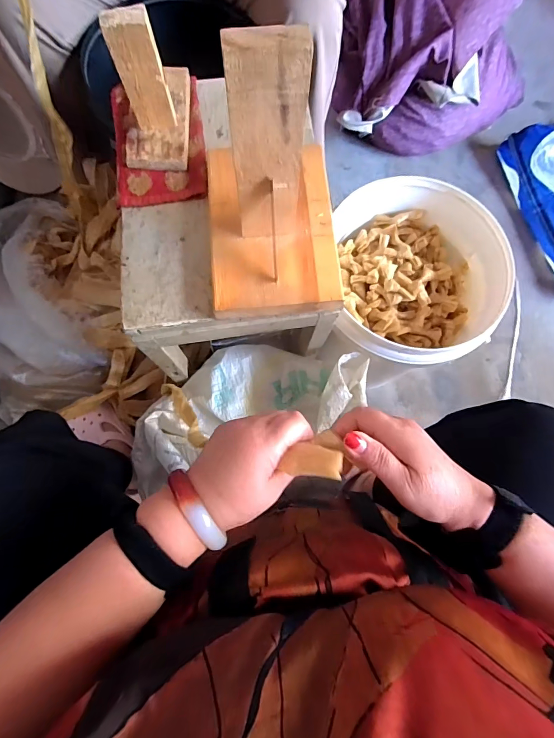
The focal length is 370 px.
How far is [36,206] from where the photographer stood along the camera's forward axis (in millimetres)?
855

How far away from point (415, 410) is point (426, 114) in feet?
2.35

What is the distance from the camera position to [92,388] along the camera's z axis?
0.77 meters

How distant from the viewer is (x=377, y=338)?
53.9 cm

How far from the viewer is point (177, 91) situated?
0.48 metres

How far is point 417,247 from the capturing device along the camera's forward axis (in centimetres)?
65.3

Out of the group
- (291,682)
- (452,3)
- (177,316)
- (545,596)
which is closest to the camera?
(291,682)

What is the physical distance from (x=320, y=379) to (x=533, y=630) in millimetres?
424

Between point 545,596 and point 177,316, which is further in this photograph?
point 177,316

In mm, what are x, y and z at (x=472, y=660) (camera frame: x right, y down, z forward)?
(101, 150, 192)

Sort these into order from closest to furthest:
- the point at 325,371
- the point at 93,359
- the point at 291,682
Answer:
the point at 291,682 → the point at 325,371 → the point at 93,359

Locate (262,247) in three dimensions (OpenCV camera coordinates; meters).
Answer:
(-0.016, -0.134, 0.412)

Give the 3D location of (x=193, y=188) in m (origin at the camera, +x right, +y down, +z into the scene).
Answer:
(-0.101, -0.220, 0.455)

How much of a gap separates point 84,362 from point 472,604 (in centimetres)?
69.3

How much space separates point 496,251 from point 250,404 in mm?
463

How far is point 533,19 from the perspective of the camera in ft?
3.79

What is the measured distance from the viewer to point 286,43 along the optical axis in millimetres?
236

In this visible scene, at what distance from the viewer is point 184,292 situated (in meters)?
0.43

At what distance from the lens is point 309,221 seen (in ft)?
1.39

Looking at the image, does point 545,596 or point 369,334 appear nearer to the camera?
point 545,596

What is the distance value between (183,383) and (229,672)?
49.2 centimetres

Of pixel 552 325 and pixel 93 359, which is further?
pixel 552 325

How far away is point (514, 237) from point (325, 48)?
2.190 feet
